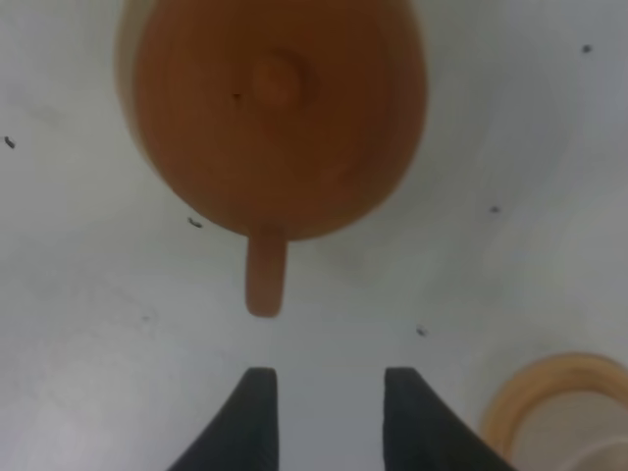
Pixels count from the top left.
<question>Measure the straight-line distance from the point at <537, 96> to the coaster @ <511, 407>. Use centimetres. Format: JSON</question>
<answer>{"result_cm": 12.6}</answer>
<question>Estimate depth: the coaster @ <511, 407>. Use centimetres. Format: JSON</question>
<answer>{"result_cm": 24.9}</answer>
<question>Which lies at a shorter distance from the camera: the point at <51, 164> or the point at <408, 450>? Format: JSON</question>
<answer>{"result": "point at <408, 450>"}</answer>
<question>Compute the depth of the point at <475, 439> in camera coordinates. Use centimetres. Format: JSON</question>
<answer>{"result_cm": 9.0}</answer>
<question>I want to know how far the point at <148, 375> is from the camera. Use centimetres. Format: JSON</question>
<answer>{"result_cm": 23.8}</answer>
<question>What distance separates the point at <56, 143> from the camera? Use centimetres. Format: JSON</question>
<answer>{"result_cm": 21.6}</answer>
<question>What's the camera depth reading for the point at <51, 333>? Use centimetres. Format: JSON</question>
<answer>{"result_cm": 23.2}</answer>
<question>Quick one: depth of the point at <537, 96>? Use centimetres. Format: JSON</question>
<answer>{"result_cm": 22.7}</answer>
